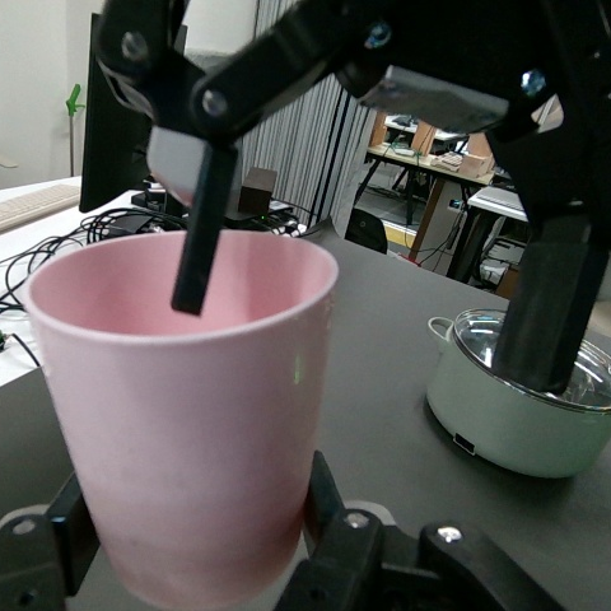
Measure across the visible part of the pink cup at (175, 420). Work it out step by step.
True size ≈ 5.5 cm
Edge pixels: (60, 420), (316, 420)
Size in pixels = 316 - 60 = 256 px
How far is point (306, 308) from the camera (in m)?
0.089
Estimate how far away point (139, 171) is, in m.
1.047
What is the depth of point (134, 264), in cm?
14.3
